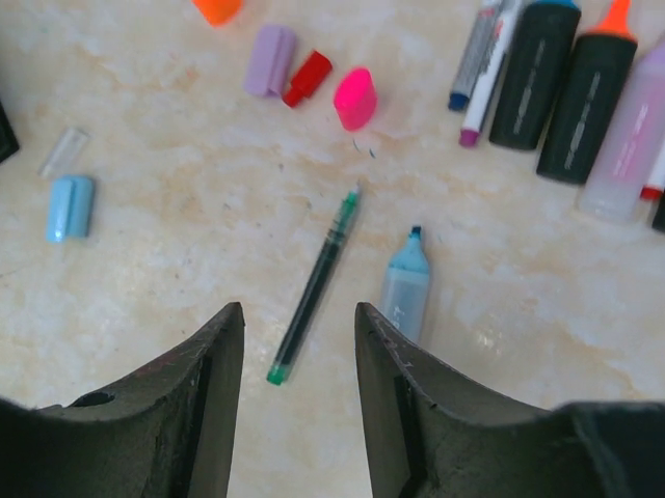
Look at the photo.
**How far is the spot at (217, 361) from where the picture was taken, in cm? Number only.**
9.8

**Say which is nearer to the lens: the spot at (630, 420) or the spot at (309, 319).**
spot at (630, 420)

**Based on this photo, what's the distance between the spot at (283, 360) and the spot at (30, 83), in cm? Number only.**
26.6

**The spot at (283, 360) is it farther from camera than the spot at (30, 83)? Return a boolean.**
False

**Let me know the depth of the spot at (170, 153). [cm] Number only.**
28.2

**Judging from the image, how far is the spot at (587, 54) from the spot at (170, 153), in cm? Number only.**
23.9

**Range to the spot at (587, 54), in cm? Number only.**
22.7

